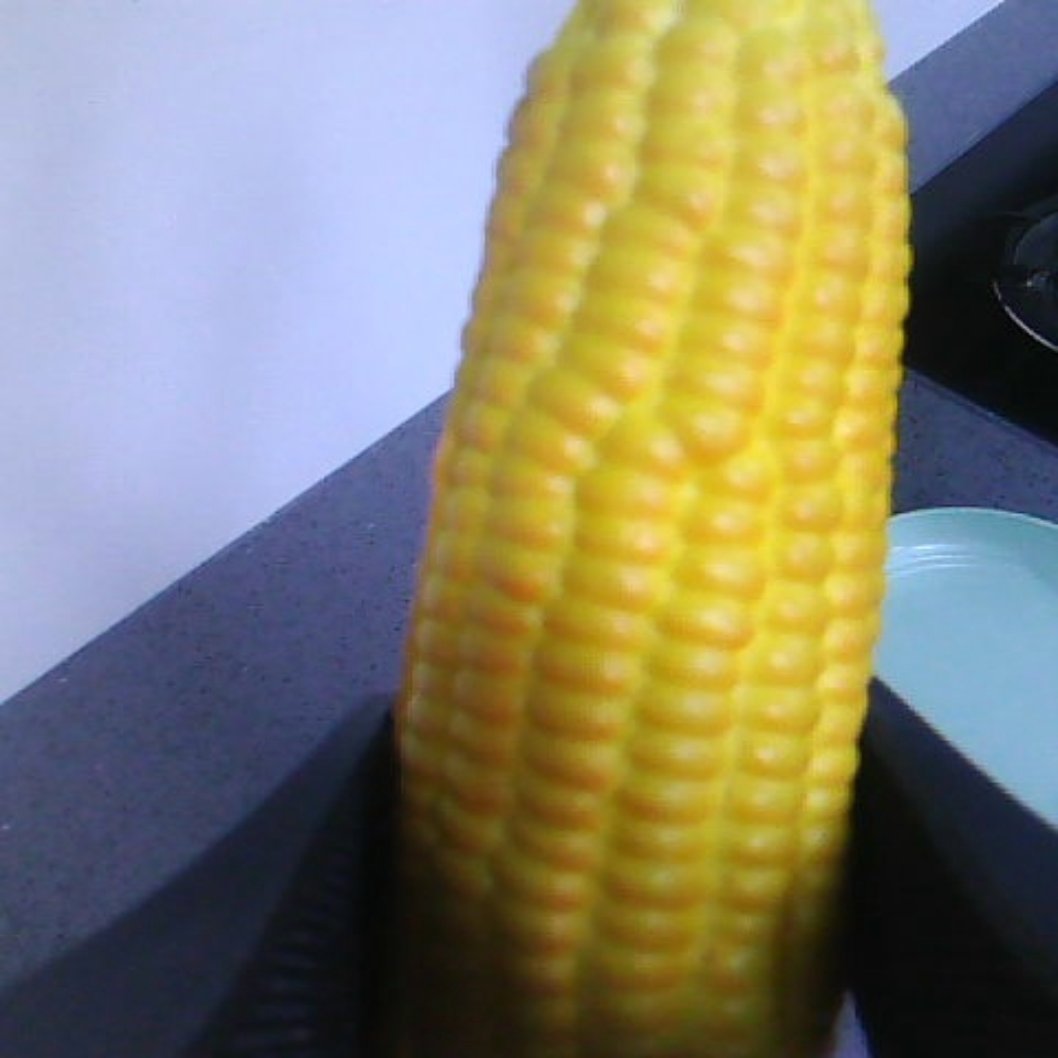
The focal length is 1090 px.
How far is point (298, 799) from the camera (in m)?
0.097
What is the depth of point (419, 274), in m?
0.615
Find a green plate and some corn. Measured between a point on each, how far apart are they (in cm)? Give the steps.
Green plate: pixel (1048, 660), depth ≈ 52.0 cm
Corn: pixel (631, 706), depth ≈ 9.1 cm
Offset across the image ≈ 21.7 cm
Depth offset = 52.0 − 9.1 = 42.9 cm
Straight-line distance = √(offset across the image² + depth offset²) = √(21.7² + 42.9²) = 48.1 cm
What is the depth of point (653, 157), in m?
0.093
